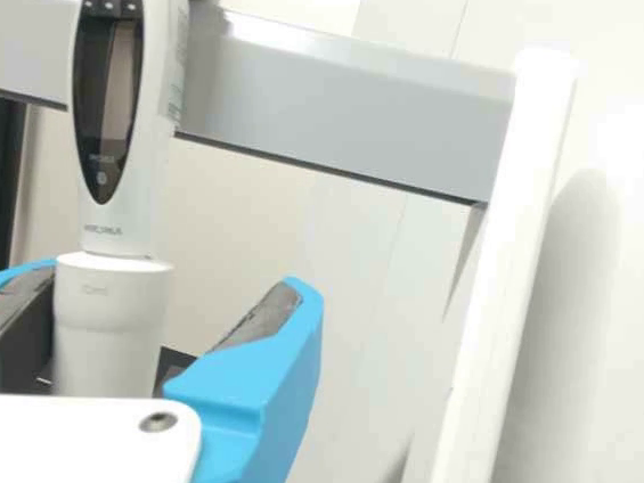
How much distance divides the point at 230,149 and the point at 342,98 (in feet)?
0.16

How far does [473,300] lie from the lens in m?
0.18

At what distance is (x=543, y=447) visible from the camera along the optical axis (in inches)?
8.51

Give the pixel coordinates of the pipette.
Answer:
(107, 311)

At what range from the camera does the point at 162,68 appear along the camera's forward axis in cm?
15.1

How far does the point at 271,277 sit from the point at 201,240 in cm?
16.9

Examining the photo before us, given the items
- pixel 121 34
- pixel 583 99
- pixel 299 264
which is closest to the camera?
pixel 121 34

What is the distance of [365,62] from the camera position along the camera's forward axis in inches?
7.18

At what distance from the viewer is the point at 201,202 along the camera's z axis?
1.04 m

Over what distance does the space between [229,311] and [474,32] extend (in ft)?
2.88

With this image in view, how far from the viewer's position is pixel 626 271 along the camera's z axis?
0.19 m

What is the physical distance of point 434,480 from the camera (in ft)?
0.57

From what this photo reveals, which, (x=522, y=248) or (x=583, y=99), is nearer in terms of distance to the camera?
(x=522, y=248)

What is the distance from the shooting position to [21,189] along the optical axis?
1.03 m

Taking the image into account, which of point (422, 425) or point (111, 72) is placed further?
point (422, 425)

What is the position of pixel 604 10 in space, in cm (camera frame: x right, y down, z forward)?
(12.0, -9.8, 21.4)

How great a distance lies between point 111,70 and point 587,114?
18.9cm

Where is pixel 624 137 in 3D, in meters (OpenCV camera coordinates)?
(0.120, -0.042, 0.201)
